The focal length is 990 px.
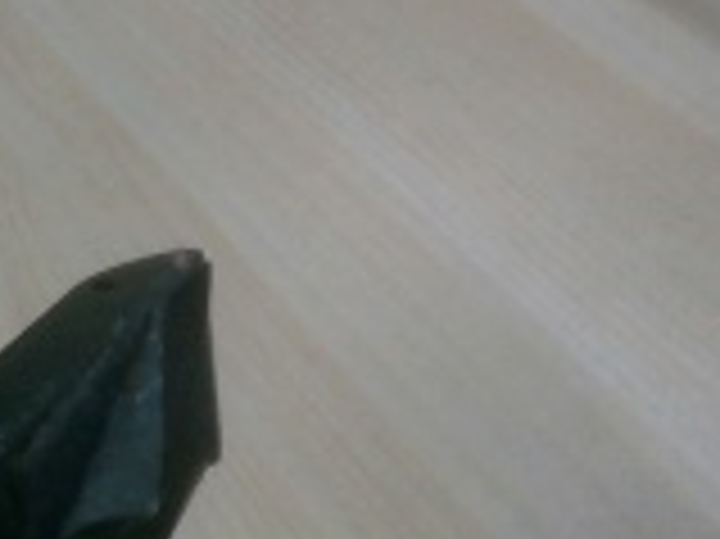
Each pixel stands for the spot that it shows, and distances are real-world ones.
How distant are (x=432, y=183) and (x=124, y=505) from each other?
12.0 centimetres

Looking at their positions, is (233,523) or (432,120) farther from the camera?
(432,120)

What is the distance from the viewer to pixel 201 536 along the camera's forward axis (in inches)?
6.61

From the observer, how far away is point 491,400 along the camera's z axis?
167 millimetres

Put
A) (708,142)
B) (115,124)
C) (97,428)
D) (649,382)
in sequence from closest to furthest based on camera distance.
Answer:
(97,428) → (649,382) → (708,142) → (115,124)

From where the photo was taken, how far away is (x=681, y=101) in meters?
0.188

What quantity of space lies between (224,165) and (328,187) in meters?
0.024

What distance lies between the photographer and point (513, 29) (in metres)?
0.207

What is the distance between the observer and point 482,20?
210 millimetres

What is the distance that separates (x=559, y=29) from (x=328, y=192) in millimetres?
60

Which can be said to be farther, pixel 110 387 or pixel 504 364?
pixel 504 364

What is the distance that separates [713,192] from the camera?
6.96 inches

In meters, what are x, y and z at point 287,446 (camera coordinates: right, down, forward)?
(-0.012, 0.030, 0.172)

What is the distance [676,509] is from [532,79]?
92 mm

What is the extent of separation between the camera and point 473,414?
16.7 cm

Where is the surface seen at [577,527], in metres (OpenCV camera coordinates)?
(0.035, 0.041, 0.154)

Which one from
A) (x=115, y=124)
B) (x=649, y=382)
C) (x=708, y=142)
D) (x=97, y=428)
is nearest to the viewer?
(x=97, y=428)

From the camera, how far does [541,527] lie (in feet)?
0.509

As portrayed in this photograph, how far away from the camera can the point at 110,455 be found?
8.0 cm

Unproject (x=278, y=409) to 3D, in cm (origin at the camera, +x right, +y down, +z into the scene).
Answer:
(-1.3, 2.4, 17.6)

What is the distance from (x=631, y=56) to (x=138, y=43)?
110mm

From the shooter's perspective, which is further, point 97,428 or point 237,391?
point 237,391

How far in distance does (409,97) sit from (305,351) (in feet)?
0.193
